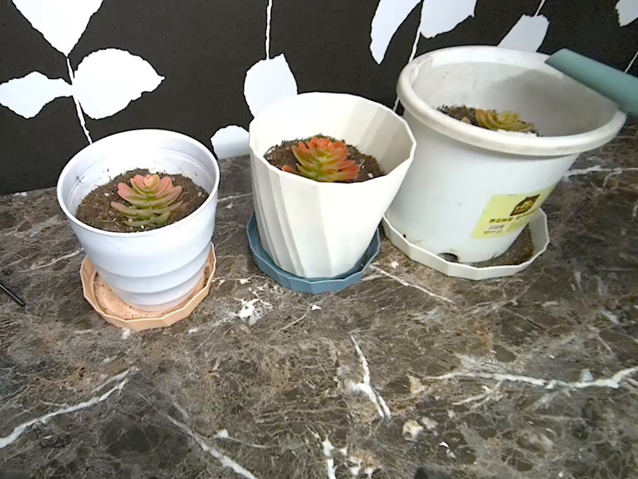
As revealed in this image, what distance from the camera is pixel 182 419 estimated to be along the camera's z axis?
0.283 m

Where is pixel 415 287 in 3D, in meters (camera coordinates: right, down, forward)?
(0.088, 0.045, 0.415)

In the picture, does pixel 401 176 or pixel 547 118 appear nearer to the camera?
pixel 401 176

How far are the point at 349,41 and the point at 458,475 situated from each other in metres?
0.467

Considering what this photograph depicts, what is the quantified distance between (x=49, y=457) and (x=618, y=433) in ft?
1.388

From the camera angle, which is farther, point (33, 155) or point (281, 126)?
point (33, 155)

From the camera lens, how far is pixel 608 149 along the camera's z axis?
0.629 metres

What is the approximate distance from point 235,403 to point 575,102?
0.386 metres

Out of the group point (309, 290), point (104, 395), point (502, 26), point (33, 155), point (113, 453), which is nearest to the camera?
point (113, 453)

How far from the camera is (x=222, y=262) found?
0.402 meters

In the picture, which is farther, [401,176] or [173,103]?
[173,103]

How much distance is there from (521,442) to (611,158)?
430 millimetres

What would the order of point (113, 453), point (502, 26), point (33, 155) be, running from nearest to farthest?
point (113, 453), point (33, 155), point (502, 26)

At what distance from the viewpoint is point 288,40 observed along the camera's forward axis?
0.503m

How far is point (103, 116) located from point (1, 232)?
0.597 ft

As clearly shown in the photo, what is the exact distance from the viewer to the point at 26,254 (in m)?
0.368

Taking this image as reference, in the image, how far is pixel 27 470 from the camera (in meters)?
0.234

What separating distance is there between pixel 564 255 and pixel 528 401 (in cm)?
18.1

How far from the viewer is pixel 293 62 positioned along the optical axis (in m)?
0.524

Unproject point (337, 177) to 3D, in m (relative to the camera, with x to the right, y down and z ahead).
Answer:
(0.012, -0.051, 0.365)

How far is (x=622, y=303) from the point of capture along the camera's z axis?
437 millimetres

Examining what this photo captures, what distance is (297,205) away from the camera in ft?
1.044

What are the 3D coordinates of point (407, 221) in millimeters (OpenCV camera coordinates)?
(83, -16, 432)
